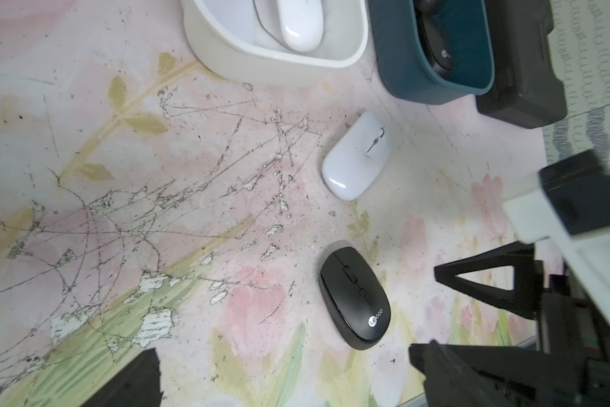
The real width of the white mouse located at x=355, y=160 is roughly 0.055 metres.
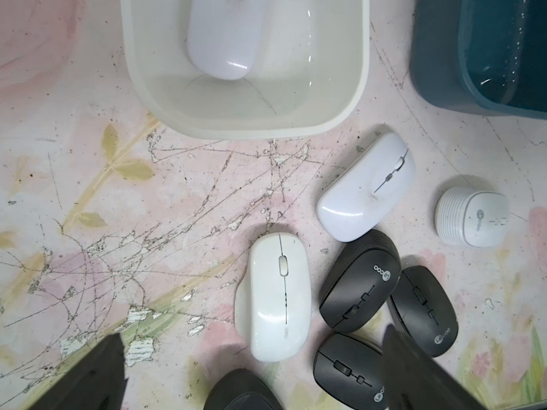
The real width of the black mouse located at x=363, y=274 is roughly 0.058 metres.
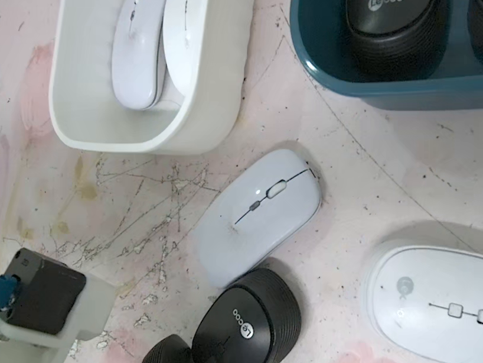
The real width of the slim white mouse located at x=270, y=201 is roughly 0.055 metres.
